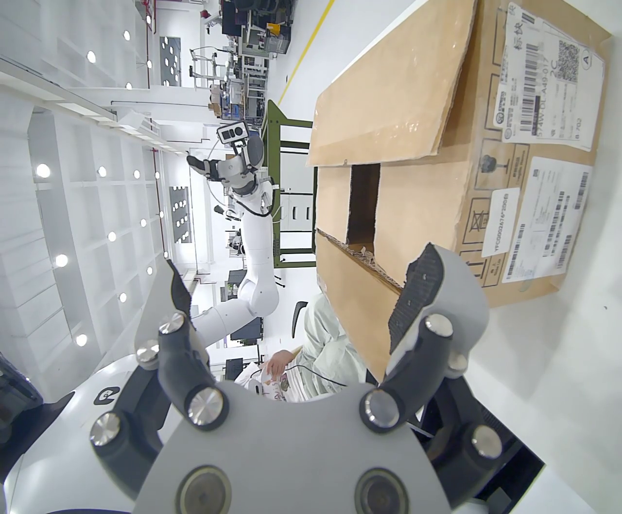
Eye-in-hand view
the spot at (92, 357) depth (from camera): 432.5 cm
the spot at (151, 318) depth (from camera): 8.4 cm
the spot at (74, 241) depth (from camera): 418.0 cm
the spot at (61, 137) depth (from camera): 391.1 cm
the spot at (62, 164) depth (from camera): 395.2 cm
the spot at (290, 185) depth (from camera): 202.9 cm
